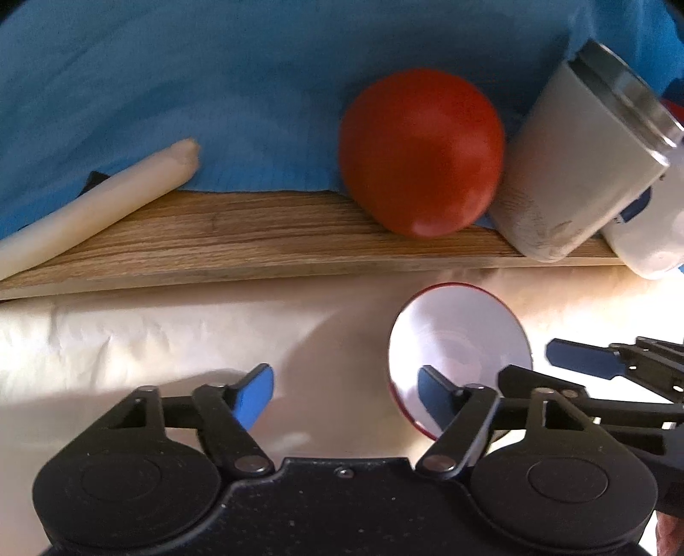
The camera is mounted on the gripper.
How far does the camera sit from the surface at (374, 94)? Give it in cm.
9.1 centimetres.
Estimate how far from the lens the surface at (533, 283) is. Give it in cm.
18.9 centimetres.
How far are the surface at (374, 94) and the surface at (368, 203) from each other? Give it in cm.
4.0 centimetres.
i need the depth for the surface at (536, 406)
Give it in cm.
7.9 centimetres.
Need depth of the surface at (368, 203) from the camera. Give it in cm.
11.2 centimetres.
